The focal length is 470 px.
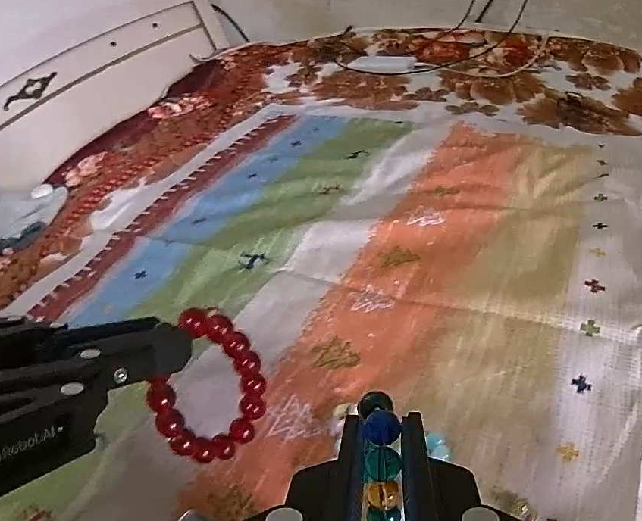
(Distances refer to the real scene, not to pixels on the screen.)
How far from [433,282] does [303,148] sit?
0.378 metres

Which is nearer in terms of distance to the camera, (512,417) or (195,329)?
(195,329)

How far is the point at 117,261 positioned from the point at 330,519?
54.7cm

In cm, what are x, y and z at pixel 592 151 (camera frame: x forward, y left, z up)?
(57.1, -37.7, 16.7)

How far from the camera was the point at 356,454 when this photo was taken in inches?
3.89

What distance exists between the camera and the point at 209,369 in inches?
14.64

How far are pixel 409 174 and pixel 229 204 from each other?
0.236 metres

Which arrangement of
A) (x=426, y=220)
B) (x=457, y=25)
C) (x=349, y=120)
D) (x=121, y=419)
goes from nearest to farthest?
(x=121, y=419) → (x=426, y=220) → (x=349, y=120) → (x=457, y=25)

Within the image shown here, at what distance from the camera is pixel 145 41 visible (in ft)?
3.534

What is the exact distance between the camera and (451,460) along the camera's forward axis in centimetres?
27.0

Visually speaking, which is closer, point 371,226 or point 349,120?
point 371,226

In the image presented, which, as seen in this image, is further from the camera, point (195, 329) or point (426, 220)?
point (426, 220)

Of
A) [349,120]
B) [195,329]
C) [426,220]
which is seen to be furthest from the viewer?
[349,120]

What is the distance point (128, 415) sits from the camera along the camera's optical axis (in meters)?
0.342

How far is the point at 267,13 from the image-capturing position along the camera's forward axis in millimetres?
1178

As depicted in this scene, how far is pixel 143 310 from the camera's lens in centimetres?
45.8

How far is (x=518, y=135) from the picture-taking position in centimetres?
63.8

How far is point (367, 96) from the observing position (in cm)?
85.8

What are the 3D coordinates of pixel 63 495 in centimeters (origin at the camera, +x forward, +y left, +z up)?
(28.6, 20.7, -16.9)

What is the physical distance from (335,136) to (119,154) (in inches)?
16.98

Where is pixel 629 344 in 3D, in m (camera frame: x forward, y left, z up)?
(0.304, -0.241, -0.061)

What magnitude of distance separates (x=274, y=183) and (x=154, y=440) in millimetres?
397

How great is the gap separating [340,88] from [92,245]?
0.569m
